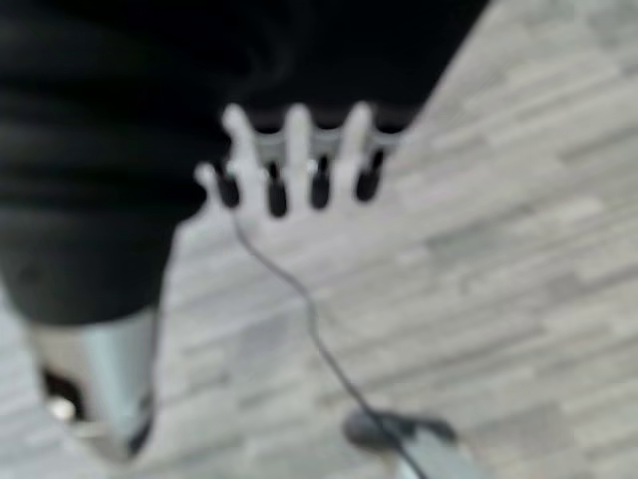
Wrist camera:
How far is the point at (x=434, y=365) from me, looking through this camera? Reply in plain English. Answer: 56.5cm, roughly.
How far is the point at (x=90, y=42) to the point at (x=572, y=182)? Reply in plain English. Answer: About 79.5cm.
The point at (x=307, y=403) vs the point at (x=456, y=49), which is nearer the lens? Reply in plain English. Answer: I'd say the point at (x=456, y=49).
